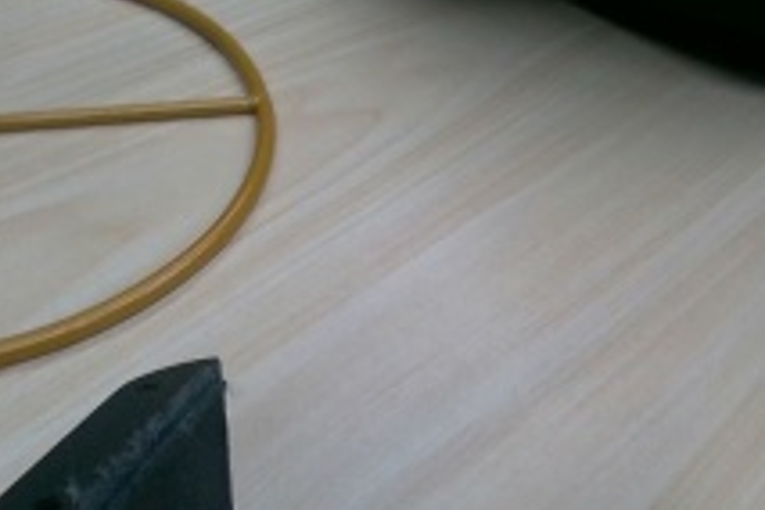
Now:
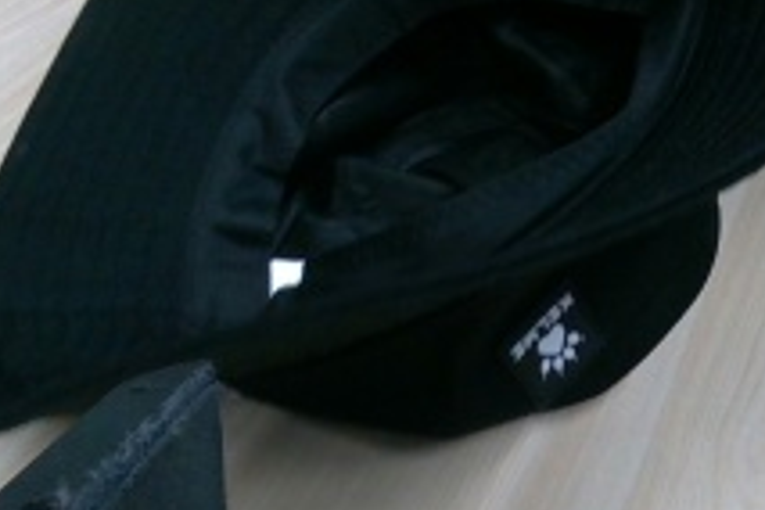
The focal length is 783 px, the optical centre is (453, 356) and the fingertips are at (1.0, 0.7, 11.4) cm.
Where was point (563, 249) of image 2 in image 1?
out of view
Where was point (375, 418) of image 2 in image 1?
[702, 39]
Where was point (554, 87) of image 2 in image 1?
out of view
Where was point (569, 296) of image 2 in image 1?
out of view
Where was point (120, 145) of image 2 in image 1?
out of view
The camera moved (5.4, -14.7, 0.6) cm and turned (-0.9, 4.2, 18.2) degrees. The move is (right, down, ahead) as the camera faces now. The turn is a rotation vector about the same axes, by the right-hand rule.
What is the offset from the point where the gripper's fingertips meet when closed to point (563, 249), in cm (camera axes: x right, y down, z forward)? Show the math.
In image 1: out of view, so can't triangulate
Depth ≈ 14.1 cm
Right of the camera = (x - centre x) * depth / focal length = (563 - 453) * 14.1 / 783 = 2.0 cm
Down from the camera = (y - centre y) * depth / focal length = (249 - 356) * 14.1 / 783 = -1.9 cm
From the fingertips = (right, down, depth) - fingertips = (2.0, -1.9, 14.1) - (1.0, 0.7, 11.4) = (1.0, -2.6, 2.7) cm
Between the fingers? no
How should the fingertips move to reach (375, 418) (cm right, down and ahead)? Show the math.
In image 1: (702, 39)
Lens distortion: small
With the camera's turn undone = (702, 39) rotated by (0.9, -4.2, -18.2) degrees = (531, -23)
Shift in y = -23 - 418 = -441 px
Pixels from centre = -23 - 356 = -379 px
Depth = (focal length * move down - pixels from centre * move ahead) / shift = (783 * (-14.7) - (-379) * 0.6) / (-441) = (-11510.1 - (-227.4)) / (-441) = -11282.7 / (-441) = 25.6 cm
Right of the camera = (x - centre x) * depth / focal length = (375 - 453) * 25.6 / 783 = -2.6 cm
Down from the camera = (y - centre y) * depth / focal length = (418 - 356) * 25.6 / 783 = 2.0 cm
From the fingertips = (right, down, depth) - fingertips = (-2.6, 2.0, 25.6) - (1.0, 0.7, 11.4) = (-3.6, 1.3, 14.2) cm
Between the fingers? no
